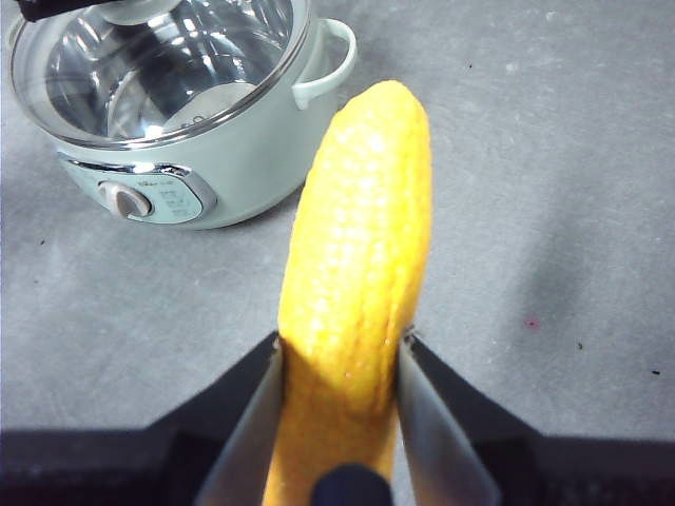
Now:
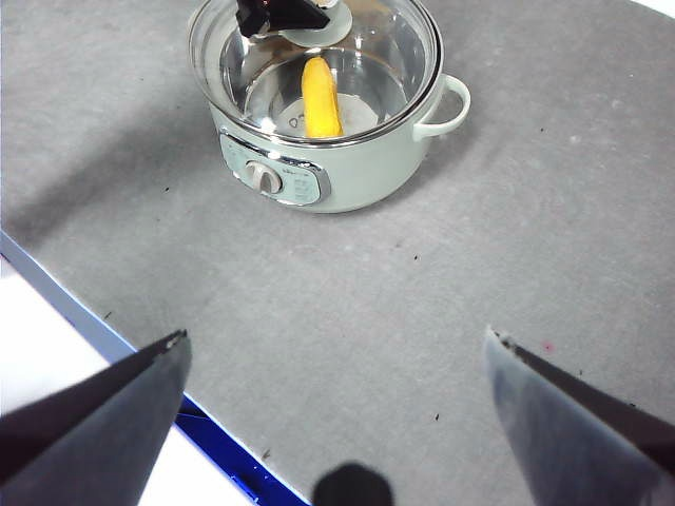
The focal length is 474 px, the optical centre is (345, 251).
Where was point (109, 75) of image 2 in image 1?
out of view
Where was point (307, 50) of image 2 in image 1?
[165, 38]
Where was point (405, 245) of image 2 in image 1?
hidden
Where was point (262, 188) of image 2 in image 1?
[125, 212]
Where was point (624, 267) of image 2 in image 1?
[605, 201]
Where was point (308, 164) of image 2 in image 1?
[169, 169]
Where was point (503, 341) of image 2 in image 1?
on the gripper
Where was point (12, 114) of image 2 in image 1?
out of view
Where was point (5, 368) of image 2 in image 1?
out of view
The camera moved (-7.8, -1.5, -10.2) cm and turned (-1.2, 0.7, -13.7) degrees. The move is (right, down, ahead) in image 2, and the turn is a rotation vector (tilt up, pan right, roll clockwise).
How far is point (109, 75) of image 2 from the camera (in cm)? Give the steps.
Match in image 1: out of view, so can't triangulate
Depth ≈ 63.7 cm
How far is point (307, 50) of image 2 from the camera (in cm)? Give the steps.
Match in image 1: (165, 38)
Lens distortion: small
Corrected for the turn = (165, 38) rotated by (1.2, -0.7, 13.7) degrees = (214, -13)
Parallax in x = 214 - 307 = -93 px
Pixels from centre = 214 - 345 = -131 px
Depth = (focal length × move right - pixels from centre × move ahead) / parallax = (474 × (-7.8) - (-131) × (-10.2)) / (-93) = (-3697.2 - 1336.2) / (-93) = -5033.4 / (-93) = 54.1 cm
